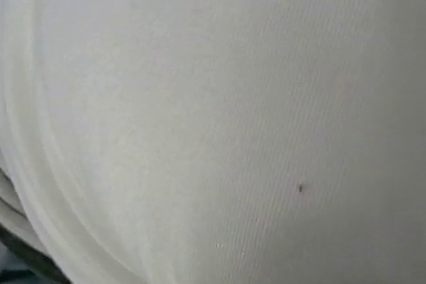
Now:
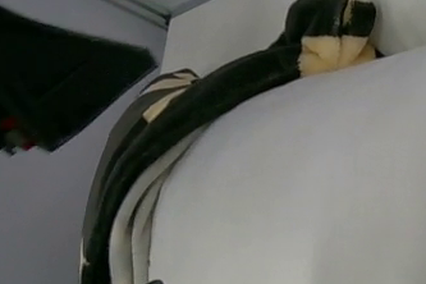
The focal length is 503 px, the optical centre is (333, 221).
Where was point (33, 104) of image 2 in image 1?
moved
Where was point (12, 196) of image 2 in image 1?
out of view
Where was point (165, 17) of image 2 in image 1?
out of view
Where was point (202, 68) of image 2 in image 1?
out of view
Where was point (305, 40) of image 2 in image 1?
out of view
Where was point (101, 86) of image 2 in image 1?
moved
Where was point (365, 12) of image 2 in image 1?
out of view
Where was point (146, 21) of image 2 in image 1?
out of view
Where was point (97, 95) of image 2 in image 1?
moved
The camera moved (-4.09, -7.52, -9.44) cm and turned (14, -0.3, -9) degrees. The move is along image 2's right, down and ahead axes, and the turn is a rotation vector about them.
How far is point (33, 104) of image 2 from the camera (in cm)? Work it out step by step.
Same point in image 1: it moved, so can't triangulate
Depth ≈ 25.2 cm
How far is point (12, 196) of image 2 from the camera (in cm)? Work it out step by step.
Same point in image 1: out of view, so can't triangulate
Depth ≈ 79.8 cm
